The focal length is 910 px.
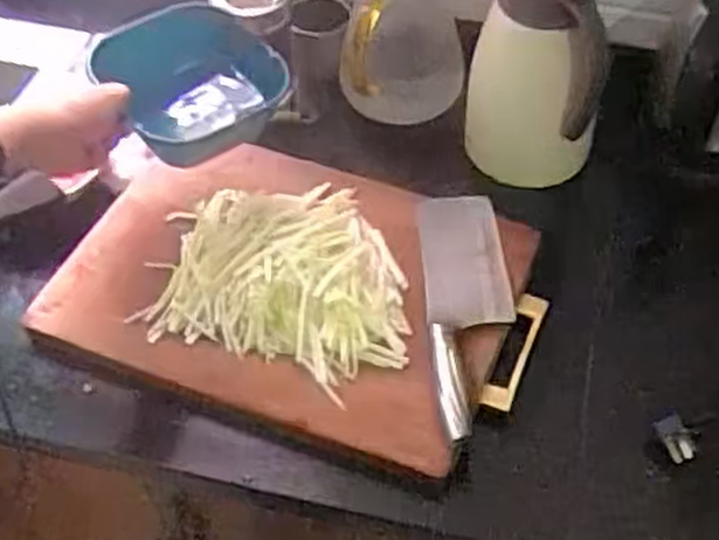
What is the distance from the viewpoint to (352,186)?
0.898m

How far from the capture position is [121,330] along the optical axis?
819mm

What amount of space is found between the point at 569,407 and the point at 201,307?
1.099 ft

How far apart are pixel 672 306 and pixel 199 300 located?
1.443ft

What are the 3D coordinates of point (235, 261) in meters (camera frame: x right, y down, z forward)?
(-0.110, -0.008, 0.823)

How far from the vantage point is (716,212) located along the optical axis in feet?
2.902

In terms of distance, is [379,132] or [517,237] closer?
[517,237]

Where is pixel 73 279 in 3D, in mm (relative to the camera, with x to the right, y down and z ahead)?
(-262, 9, 857)

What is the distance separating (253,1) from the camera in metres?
0.953

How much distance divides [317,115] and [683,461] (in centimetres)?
54.3

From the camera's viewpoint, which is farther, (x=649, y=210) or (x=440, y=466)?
(x=649, y=210)

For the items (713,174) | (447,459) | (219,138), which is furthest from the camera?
(713,174)

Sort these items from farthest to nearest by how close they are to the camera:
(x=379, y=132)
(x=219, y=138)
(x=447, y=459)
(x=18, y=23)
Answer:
(x=18, y=23)
(x=379, y=132)
(x=219, y=138)
(x=447, y=459)

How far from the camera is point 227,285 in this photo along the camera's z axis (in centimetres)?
81.5

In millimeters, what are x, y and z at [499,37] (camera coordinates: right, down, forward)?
(130, -216, 835)

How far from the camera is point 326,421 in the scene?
0.755m

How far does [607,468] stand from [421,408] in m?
0.166

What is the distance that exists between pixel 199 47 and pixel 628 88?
0.416m

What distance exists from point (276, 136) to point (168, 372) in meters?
0.366

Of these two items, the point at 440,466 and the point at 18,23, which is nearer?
the point at 440,466

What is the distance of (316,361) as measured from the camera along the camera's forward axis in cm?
78.4

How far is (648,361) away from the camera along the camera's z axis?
0.818 meters

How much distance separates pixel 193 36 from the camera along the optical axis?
0.873 m
